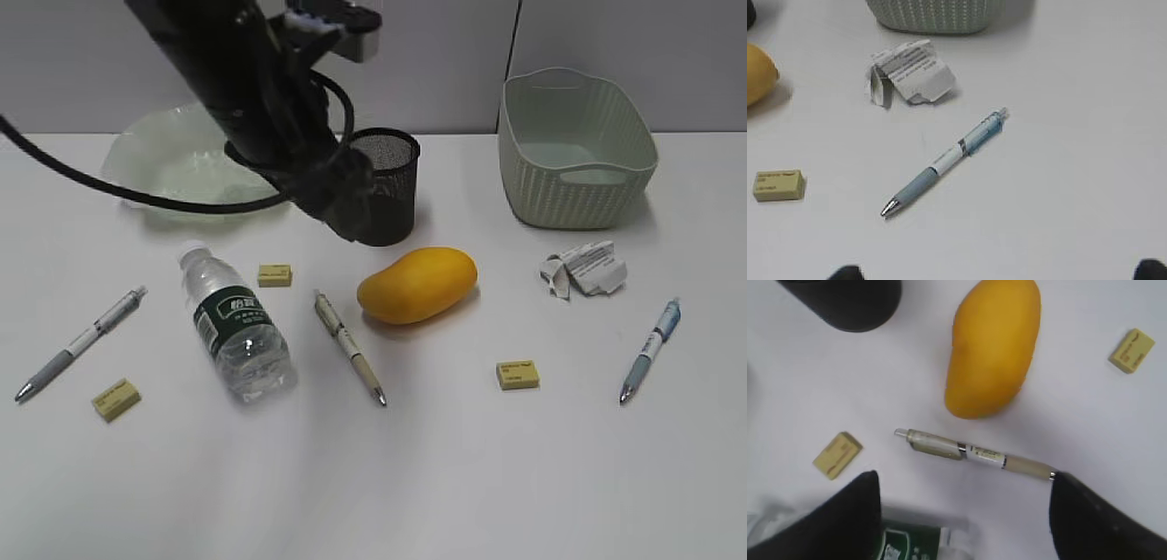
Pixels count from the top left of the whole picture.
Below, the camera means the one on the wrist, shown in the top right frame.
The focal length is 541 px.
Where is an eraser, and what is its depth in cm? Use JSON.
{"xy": [779, 185], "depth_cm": 40.3}
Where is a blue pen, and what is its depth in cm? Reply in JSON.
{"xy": [945, 162], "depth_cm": 42.4}
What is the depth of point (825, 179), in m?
0.421
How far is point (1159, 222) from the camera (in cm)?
40.3
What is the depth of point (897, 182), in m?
0.421
